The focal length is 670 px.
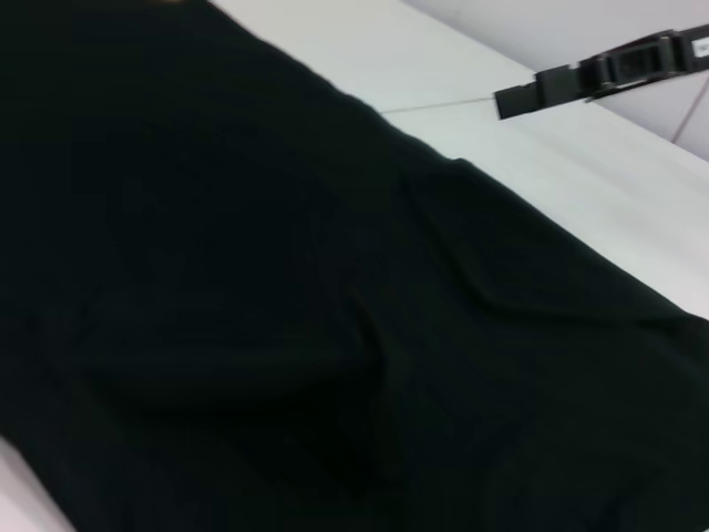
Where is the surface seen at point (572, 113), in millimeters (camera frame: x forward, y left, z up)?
(885, -293, 204)

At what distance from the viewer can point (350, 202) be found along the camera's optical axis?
19.78 inches

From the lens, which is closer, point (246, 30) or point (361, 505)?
point (361, 505)

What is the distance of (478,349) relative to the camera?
40.2 centimetres

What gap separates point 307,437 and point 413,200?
0.886ft

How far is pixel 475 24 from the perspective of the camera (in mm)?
1070

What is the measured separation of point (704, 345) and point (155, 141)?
16.35 inches

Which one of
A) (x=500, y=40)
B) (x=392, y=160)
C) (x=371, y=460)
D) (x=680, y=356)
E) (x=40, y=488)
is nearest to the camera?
(x=40, y=488)

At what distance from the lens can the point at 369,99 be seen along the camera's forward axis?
0.706 m

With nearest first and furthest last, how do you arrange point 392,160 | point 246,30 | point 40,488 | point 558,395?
1. point 40,488
2. point 558,395
3. point 392,160
4. point 246,30

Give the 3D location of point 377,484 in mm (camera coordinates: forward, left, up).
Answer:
(298, -13, -95)

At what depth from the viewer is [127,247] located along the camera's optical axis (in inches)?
14.85

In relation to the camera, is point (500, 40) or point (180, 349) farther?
point (500, 40)

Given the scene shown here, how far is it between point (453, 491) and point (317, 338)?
0.349 ft

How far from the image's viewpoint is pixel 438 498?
302 millimetres

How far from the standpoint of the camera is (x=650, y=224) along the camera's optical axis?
0.653 metres

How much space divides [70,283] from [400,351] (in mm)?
177

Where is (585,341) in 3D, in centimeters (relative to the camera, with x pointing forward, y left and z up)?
(44.4, -15.6, -4.7)

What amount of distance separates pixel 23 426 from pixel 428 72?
2.291 ft

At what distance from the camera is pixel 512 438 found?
1.143ft

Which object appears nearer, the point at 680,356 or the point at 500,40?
the point at 680,356

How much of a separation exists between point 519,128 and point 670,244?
22.6 centimetres

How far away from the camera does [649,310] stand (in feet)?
1.629
